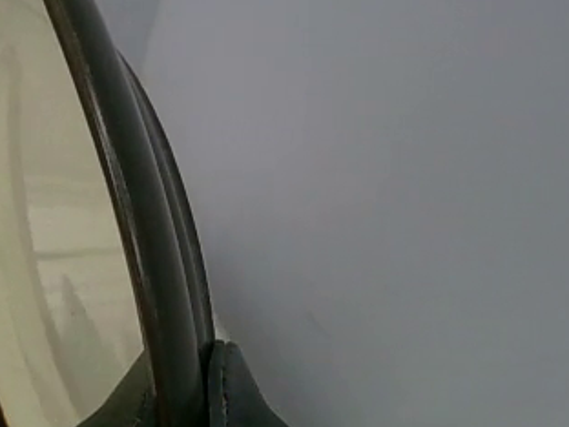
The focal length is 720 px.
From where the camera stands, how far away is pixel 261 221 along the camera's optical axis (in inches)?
20.59

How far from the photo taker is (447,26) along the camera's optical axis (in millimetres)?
365

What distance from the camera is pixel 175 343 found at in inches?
4.19

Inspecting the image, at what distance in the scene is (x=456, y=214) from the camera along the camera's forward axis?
1.273ft

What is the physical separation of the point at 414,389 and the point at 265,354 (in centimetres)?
15.0

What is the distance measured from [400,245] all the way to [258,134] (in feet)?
0.450

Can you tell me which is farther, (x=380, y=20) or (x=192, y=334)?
(x=380, y=20)

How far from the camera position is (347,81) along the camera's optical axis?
42.6 centimetres

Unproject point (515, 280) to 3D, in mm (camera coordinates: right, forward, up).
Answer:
(114, 369, -34)

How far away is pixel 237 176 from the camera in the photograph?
532mm

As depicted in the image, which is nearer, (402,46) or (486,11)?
(486,11)

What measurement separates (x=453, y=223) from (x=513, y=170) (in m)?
0.048

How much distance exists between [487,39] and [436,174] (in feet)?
0.246

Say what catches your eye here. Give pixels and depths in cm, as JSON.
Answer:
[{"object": "silver-rimmed cream plate", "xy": [24, 243], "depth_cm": 21.5}]

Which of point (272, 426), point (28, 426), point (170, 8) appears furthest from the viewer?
point (170, 8)

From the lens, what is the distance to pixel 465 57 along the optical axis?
1.186 feet

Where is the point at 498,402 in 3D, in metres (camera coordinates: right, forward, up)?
(0.116, 0.396, -0.103)

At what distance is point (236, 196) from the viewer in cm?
54.1
